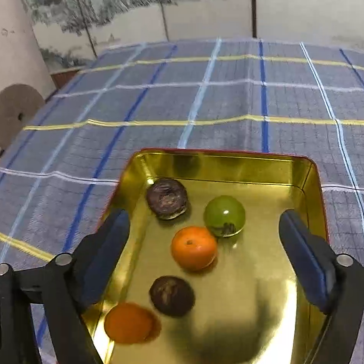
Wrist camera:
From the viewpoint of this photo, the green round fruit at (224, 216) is 189 mm away.
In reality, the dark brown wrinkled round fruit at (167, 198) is 39 mm wide.
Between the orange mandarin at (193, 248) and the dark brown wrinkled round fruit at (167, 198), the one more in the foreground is the orange mandarin.
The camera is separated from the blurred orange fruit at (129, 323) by 130 mm.
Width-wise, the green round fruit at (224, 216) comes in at 35 mm.
